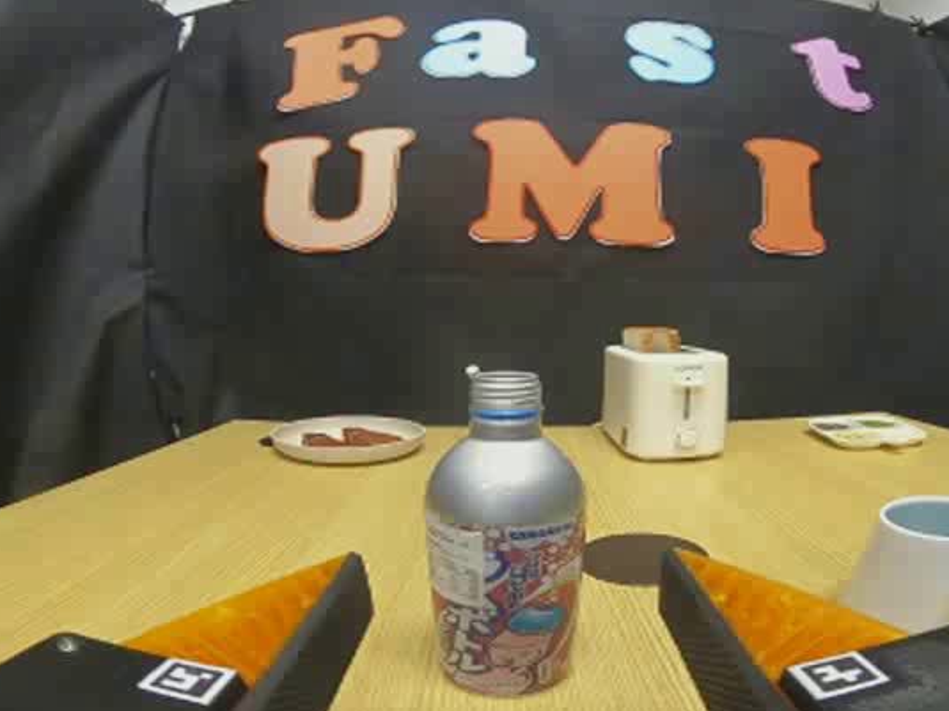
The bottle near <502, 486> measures 6.0 cm across.
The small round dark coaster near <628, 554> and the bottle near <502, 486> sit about 22.4 cm from each other.
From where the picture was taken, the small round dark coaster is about 38.2 cm away.
